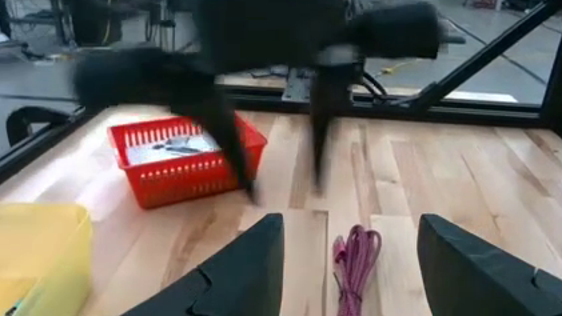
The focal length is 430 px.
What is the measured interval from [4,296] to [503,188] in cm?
51.2

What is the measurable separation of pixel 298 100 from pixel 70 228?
419 millimetres

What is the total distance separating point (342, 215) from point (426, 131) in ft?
0.927

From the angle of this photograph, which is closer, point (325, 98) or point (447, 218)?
point (325, 98)

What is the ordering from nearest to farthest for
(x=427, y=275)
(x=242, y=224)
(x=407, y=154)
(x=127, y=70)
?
1. (x=427, y=275)
2. (x=127, y=70)
3. (x=242, y=224)
4. (x=407, y=154)

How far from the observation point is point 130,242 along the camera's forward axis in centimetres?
40.6

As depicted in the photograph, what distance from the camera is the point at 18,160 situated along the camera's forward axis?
1.689 feet

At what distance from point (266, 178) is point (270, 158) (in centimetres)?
5.3

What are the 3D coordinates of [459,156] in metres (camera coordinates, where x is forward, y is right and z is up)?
(0.584, 0.249, 0.002)

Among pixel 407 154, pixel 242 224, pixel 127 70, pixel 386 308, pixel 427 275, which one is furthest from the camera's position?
pixel 407 154

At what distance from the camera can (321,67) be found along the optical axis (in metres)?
0.223

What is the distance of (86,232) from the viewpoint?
33.0cm

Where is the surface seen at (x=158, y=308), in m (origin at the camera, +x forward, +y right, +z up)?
(0.062, -0.017, -0.021)

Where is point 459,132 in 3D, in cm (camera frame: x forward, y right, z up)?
(65.7, 28.1, 4.0)

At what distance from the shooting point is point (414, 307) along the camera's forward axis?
1.105 ft

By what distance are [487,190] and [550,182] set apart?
95mm

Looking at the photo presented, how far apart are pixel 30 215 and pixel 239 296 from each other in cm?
33.8

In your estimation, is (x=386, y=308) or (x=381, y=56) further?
(x=386, y=308)

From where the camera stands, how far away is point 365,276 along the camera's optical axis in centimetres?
36.3

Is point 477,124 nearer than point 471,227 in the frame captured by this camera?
No

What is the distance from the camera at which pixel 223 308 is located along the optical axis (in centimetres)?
6.2

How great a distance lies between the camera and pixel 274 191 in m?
0.490

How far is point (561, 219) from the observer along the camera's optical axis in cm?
45.0
